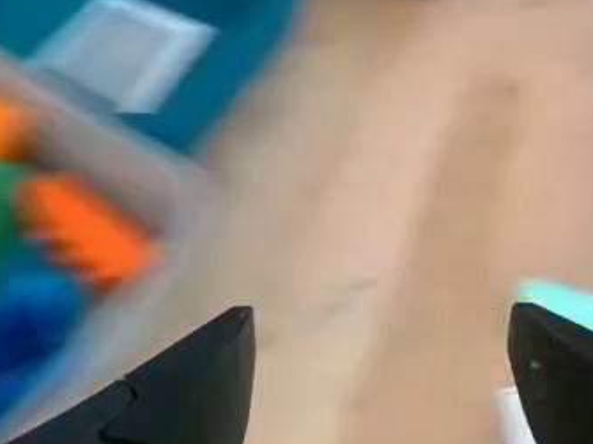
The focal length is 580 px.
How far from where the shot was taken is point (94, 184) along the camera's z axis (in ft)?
0.847

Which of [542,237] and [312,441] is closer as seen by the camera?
[312,441]

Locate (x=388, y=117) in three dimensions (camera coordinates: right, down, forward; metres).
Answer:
(0.058, -0.065, 0.357)

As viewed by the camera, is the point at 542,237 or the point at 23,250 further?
the point at 542,237

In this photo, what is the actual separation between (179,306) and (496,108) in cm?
24.1

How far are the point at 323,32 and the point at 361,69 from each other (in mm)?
40

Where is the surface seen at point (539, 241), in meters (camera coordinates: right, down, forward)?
(0.140, 0.011, 0.324)

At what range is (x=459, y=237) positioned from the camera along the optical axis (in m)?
0.318

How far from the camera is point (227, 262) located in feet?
0.957

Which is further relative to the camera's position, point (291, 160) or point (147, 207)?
point (291, 160)

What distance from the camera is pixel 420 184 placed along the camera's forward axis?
0.333 meters

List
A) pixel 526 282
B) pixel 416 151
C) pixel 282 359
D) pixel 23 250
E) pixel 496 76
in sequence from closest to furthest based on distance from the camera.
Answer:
pixel 23 250, pixel 282 359, pixel 526 282, pixel 416 151, pixel 496 76

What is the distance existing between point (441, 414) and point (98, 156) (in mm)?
193

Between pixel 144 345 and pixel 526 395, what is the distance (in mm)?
201

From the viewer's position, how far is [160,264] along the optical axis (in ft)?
0.822

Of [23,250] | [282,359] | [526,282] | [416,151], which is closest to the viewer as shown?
[23,250]

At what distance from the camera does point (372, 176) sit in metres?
0.332

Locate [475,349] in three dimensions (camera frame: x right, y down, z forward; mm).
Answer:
(90, 64, 285)

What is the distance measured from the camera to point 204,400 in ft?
0.251

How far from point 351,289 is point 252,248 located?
55mm

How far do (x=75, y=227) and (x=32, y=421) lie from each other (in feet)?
0.304

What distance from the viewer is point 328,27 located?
1.286 ft

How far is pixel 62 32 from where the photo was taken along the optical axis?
33.1 cm
